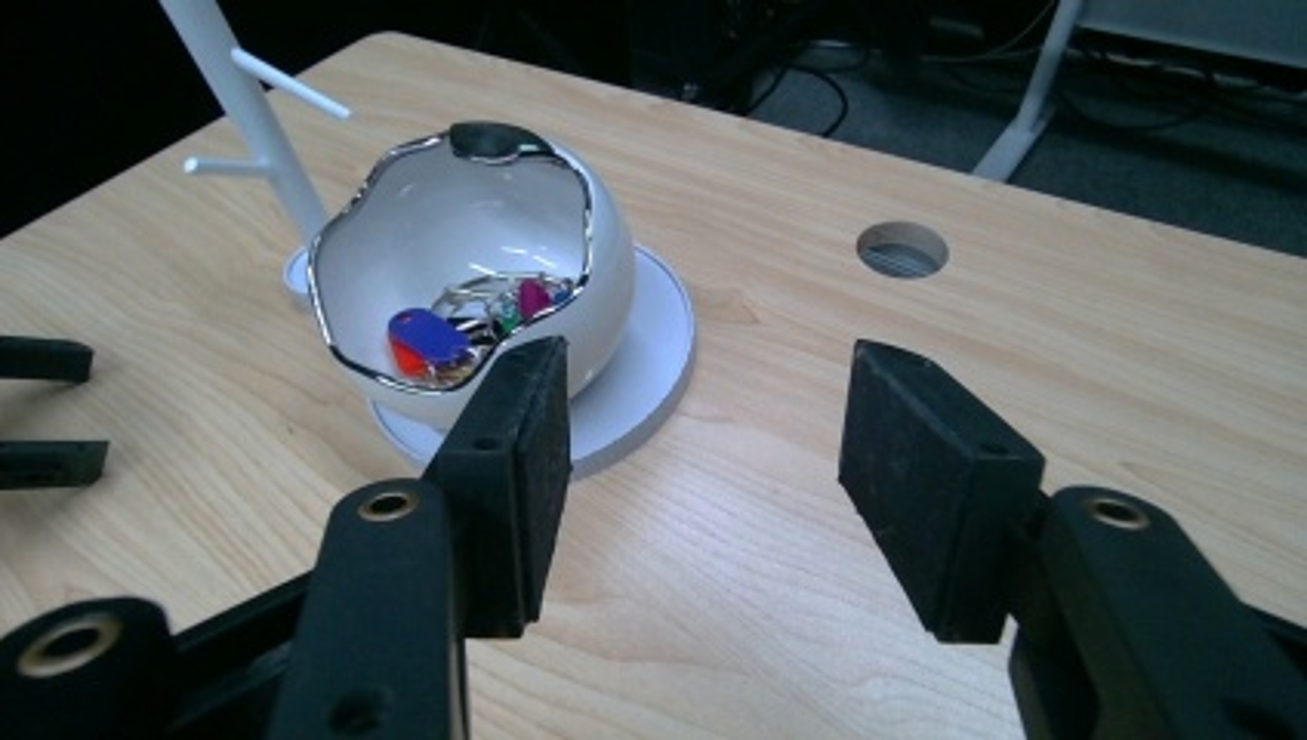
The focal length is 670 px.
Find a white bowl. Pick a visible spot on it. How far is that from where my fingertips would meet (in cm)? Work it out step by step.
Where the fingertips would meet: pixel (705, 408), depth ≈ 11.2 cm
White bowl: pixel (479, 205), depth ≈ 32.8 cm
Ahead = object depth − fingertip depth = 32.8 − 11.2 = 21.6 cm
Right of the fingertips ≈ -9.3 cm
Down from the fingertips ≈ -8.7 cm
Straight-line distance = √(ahead² + right² + down²) = √(21.6² + (-9.3)² + (-8.7)²) = 25.1 cm
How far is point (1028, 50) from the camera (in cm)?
165.1
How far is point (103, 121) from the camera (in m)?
0.80
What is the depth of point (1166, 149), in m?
1.48
